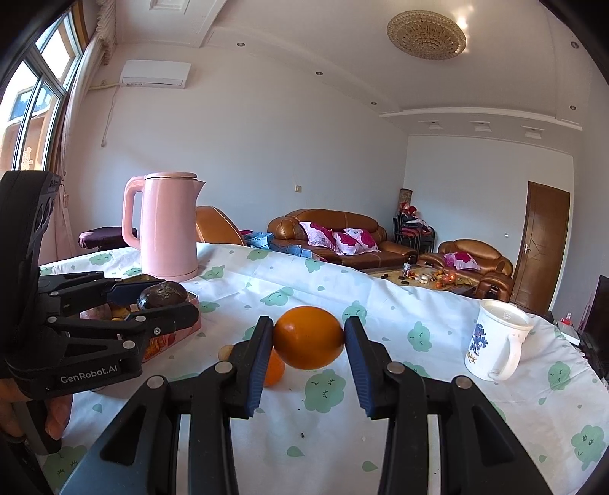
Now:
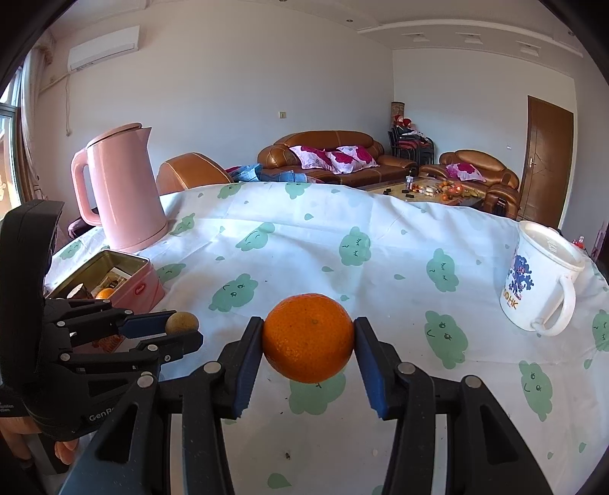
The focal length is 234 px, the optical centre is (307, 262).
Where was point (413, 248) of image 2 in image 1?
[399, 320]
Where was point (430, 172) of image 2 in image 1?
[428, 260]
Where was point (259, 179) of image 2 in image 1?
[269, 248]
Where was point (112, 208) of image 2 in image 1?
[155, 239]
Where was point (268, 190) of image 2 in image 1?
[291, 262]
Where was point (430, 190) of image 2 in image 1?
[425, 278]
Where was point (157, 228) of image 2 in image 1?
[190, 269]
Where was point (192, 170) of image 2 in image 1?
[211, 223]
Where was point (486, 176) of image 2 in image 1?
[481, 265]
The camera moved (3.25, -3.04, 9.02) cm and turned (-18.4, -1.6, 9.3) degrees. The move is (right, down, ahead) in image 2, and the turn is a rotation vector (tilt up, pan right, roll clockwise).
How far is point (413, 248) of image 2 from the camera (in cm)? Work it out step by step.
Same point in image 1: (399, 320)
Lens distortion: too large to triangulate
Depth by eye ≈ 28.6 cm
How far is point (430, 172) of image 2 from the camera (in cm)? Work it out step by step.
Same point in image 1: (428, 260)
Lens distortion: too large to triangulate
Depth by eye ≈ 270.6 cm
